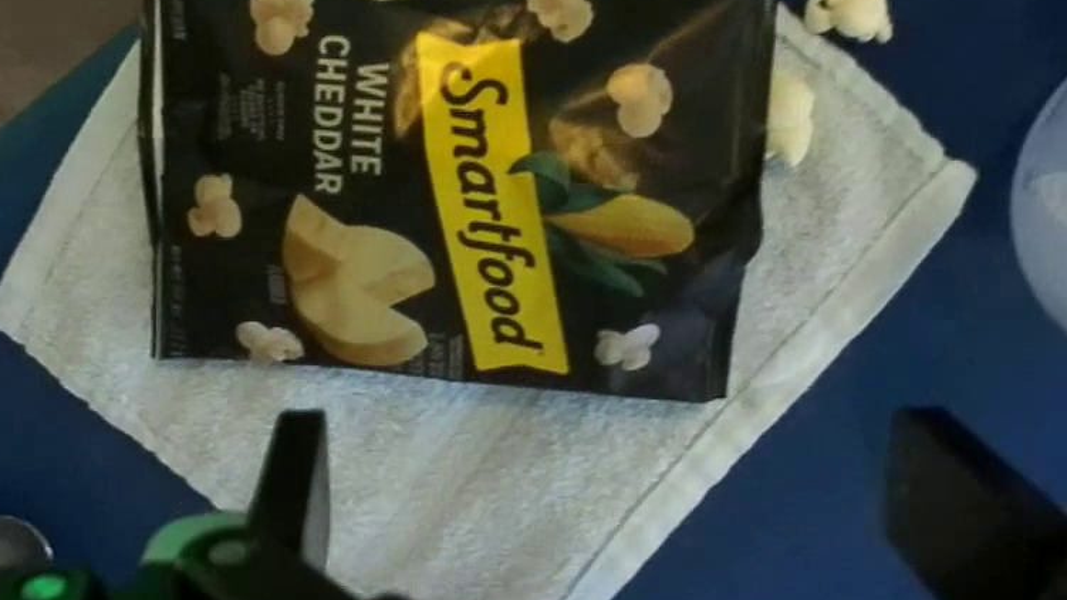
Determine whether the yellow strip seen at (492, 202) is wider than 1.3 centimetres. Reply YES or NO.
YES.
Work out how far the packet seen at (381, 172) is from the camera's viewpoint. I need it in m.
Estimated at 0.29 metres.
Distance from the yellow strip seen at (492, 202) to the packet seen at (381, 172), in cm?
About 3 centimetres.
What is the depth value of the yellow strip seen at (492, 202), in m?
Its depth is about 0.29 metres.
